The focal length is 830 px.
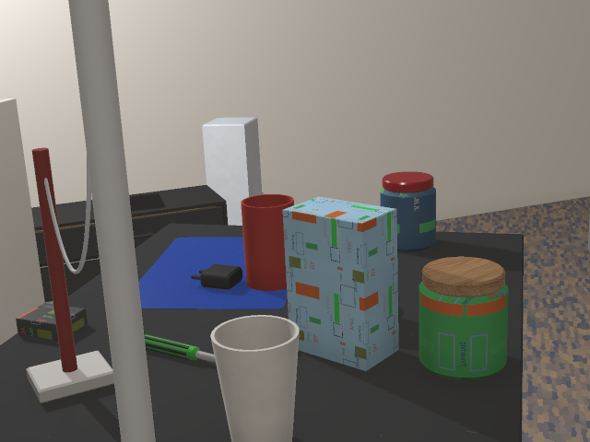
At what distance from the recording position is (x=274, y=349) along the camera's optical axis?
26.36 inches

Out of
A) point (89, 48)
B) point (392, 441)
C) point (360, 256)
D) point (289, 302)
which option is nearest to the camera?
point (89, 48)

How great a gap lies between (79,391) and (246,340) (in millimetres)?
210

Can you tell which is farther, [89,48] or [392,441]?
[392,441]

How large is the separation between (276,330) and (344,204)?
19.6 centimetres

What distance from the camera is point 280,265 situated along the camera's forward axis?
3.541 ft

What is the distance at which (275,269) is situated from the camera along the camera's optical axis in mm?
1078

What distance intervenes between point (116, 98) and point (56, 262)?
11.86 inches

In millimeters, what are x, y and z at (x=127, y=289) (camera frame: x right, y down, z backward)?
(-121, 50, -599)

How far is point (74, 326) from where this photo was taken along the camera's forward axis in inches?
38.79

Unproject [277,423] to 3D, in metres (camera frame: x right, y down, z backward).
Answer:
(-0.014, 0.170, -0.697)

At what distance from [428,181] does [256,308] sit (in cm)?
33.2

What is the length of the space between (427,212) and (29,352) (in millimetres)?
578

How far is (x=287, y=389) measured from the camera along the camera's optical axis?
0.693 m

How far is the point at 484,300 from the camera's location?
79.8 centimetres

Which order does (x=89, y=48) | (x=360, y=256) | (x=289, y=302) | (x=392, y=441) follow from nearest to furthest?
(x=89, y=48) < (x=392, y=441) < (x=360, y=256) < (x=289, y=302)

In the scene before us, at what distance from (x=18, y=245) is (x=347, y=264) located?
2.717 feet

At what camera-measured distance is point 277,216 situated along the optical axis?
3.479 feet

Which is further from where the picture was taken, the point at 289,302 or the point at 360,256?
the point at 289,302

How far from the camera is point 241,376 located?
676mm

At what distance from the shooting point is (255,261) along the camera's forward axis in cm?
108.0

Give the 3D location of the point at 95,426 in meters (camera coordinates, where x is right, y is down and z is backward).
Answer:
(-0.185, 0.192, -0.771)
